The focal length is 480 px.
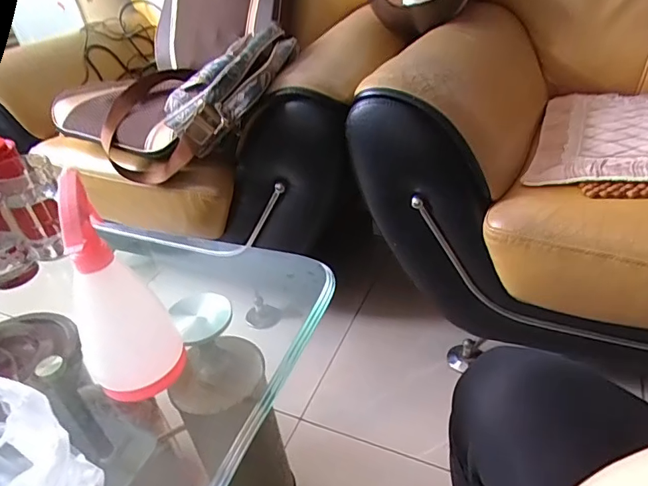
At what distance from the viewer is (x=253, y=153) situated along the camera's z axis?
86.2 cm

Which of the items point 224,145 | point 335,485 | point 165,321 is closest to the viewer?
point 165,321

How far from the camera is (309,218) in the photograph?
0.950m

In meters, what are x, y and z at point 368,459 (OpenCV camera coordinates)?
(0.080, 0.391, 0.860)

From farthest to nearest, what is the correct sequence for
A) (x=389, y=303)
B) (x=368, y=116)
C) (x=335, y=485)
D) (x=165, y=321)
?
(x=389, y=303)
(x=335, y=485)
(x=368, y=116)
(x=165, y=321)

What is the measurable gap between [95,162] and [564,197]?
37.59 inches

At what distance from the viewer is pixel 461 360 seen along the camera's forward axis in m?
0.999

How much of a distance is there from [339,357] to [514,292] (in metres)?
0.415

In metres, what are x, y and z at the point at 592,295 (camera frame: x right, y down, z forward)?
(0.386, 0.075, 0.684)

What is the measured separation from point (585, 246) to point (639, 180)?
12.8 centimetres

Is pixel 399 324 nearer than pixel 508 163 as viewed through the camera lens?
No

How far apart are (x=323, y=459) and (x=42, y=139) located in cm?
104.0

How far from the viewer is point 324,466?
848mm

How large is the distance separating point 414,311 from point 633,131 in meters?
0.552

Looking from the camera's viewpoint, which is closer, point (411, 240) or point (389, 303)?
point (411, 240)

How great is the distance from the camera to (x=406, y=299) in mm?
1075

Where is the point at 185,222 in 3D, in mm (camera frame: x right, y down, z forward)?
(-292, -43, 1003)

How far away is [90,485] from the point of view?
1.237 ft

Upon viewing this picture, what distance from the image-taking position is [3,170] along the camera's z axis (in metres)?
0.617

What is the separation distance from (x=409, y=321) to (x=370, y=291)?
121 mm

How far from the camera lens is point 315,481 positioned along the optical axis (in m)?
0.827

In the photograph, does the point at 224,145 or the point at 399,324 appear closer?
the point at 224,145

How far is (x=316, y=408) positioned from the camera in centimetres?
94.6
